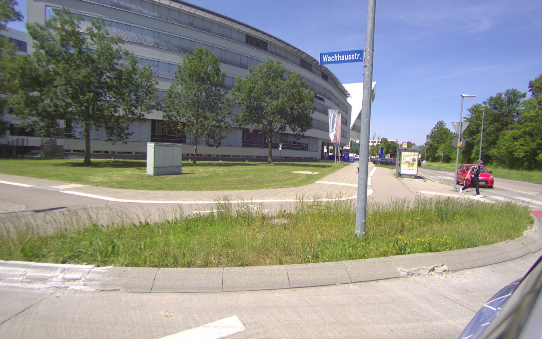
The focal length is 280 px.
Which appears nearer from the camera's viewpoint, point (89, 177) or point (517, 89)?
point (89, 177)

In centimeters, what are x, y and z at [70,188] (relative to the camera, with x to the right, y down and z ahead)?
(-699, 76, 998)

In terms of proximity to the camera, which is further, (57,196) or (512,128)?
(512,128)

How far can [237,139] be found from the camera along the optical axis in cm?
4027

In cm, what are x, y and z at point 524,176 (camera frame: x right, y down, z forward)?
(2610, 105, 2841)

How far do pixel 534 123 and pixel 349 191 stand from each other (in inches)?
2033

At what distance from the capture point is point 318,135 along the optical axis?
179ft

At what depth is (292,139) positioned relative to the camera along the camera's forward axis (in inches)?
1919

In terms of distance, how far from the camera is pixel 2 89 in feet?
95.8

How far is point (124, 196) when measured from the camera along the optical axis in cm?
890

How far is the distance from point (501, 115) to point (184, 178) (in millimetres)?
74180

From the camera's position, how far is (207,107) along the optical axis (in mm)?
26418

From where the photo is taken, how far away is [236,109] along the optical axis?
3899 cm

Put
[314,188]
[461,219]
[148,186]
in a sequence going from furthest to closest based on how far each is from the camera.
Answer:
1. [314,188]
2. [148,186]
3. [461,219]

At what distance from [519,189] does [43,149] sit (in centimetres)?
4408

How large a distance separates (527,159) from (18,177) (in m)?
68.0

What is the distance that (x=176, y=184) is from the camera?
1163cm

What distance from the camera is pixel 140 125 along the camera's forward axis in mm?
32923

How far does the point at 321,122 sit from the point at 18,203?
172ft

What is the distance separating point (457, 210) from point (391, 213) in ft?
5.46

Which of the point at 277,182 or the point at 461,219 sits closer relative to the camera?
the point at 461,219

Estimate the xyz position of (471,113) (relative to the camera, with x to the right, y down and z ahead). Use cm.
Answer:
(5439, -1359, 7473)

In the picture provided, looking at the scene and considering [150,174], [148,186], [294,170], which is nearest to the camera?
[148,186]
